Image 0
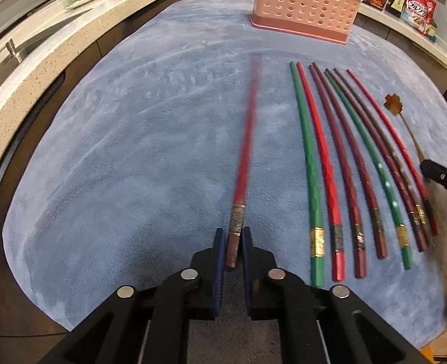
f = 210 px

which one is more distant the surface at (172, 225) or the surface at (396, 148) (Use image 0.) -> surface at (396, 148)
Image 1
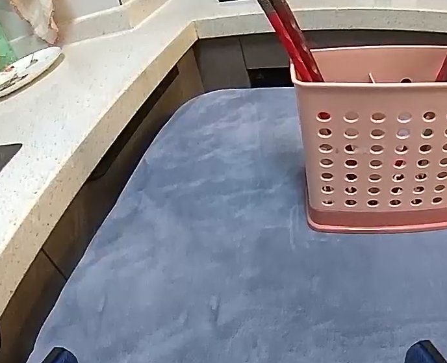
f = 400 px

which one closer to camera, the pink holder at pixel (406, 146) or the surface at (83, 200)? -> pink holder at pixel (406, 146)
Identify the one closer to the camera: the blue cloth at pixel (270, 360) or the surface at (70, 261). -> blue cloth at pixel (270, 360)
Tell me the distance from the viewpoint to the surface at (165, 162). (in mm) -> 474
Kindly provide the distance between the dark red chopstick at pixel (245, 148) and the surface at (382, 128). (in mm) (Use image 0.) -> 168
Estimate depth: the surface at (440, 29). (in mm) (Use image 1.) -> 584
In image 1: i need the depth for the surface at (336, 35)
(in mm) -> 664
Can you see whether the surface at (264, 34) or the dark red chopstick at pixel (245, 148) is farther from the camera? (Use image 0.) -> surface at (264, 34)
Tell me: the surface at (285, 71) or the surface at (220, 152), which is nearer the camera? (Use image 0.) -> surface at (220, 152)
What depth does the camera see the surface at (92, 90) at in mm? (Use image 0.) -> 197
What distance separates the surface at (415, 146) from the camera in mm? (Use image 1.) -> 269
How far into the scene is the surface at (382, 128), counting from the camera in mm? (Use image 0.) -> 180
